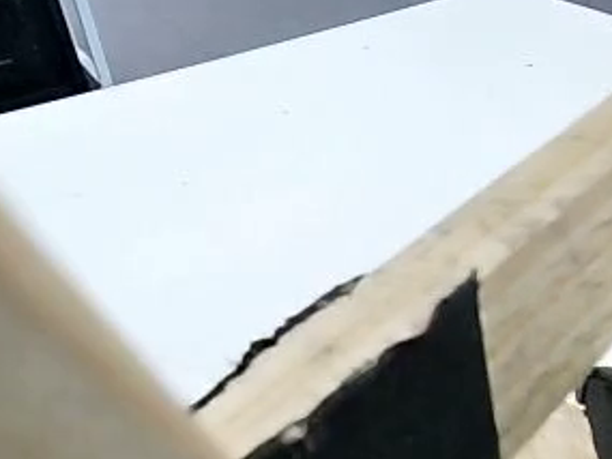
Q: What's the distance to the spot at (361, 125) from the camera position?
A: About 44.6cm.
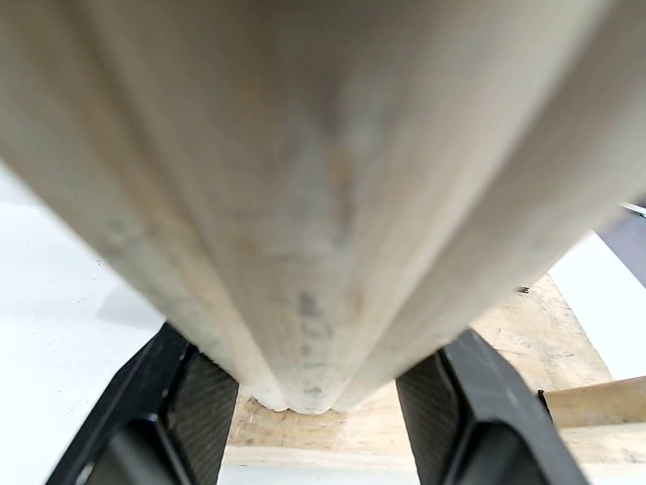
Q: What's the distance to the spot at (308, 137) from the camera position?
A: About 3.0cm.
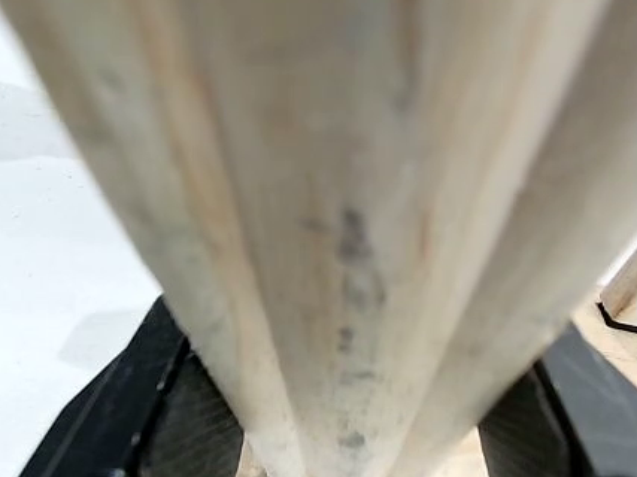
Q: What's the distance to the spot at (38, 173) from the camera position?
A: About 22.0cm.
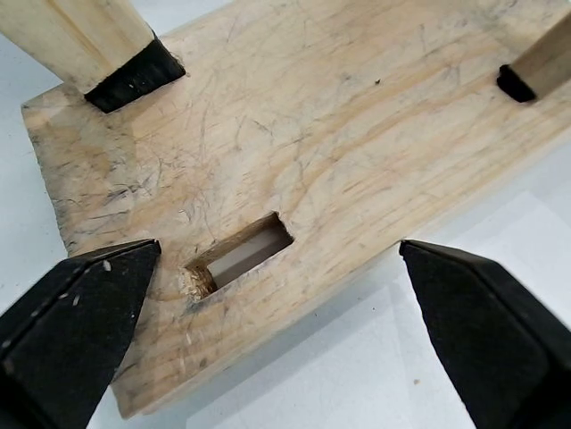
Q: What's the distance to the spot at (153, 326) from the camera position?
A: About 8.9cm.
